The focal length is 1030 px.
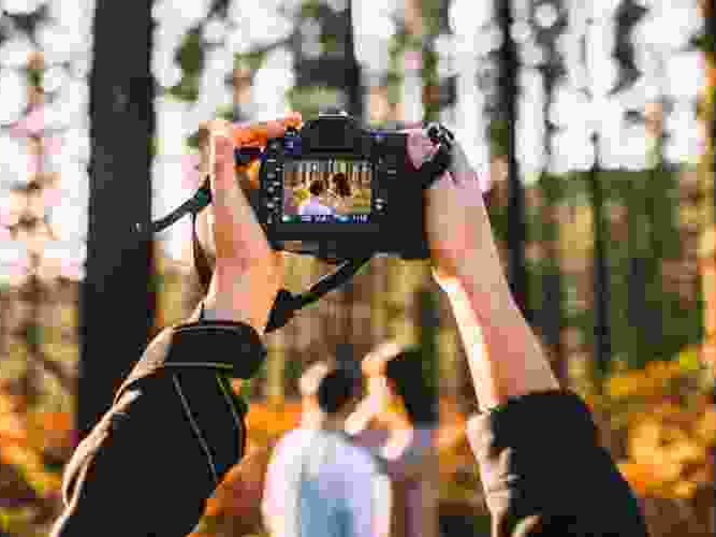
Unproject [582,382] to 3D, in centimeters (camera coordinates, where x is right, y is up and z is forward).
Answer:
(445, -227, 2060)

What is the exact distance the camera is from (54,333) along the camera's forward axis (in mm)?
33490

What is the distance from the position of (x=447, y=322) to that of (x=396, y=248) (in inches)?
1229

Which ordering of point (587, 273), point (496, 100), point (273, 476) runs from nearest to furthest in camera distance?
point (273, 476)
point (496, 100)
point (587, 273)

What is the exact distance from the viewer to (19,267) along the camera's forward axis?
16737 mm

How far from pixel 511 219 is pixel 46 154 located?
25.3 ft

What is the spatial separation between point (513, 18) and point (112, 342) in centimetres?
972

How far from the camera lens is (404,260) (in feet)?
6.35

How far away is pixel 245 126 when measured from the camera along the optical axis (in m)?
1.81

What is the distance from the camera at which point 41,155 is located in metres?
17.2

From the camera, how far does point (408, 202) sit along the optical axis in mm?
1827

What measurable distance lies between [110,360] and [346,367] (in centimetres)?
326

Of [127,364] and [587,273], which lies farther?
[587,273]

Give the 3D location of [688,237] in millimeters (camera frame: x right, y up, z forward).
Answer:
(9578, 886, 30122)

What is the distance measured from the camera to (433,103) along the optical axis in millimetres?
22666

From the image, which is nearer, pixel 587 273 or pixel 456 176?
pixel 456 176

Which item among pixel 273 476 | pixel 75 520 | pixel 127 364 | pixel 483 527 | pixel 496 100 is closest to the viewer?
pixel 75 520

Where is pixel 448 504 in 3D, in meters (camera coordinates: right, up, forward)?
(1.41, -3.69, 16.22)

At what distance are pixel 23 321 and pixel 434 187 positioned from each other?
23.8 m

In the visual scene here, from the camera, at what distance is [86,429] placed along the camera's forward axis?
8672 millimetres

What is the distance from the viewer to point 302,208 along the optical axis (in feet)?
6.36

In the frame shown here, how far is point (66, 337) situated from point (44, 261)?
13.9 m

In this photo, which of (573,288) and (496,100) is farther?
(573,288)
